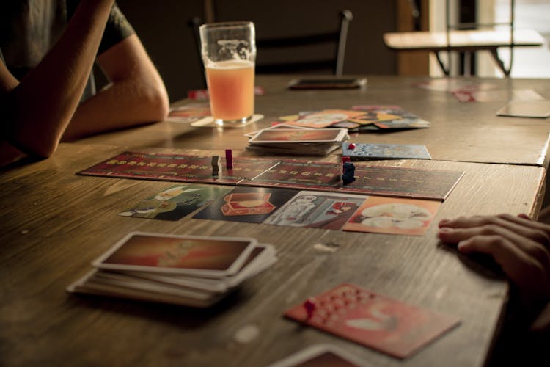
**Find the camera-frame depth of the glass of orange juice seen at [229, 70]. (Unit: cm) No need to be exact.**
118 centimetres

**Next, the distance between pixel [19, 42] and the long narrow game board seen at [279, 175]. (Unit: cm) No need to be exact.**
50 centimetres

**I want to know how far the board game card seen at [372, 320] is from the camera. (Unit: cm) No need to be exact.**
66 centimetres

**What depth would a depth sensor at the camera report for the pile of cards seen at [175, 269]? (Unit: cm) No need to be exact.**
71 centimetres

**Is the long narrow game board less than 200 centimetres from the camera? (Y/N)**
Y

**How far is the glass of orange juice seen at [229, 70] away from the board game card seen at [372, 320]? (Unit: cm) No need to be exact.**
59 centimetres

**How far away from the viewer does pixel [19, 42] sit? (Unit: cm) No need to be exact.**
125 centimetres

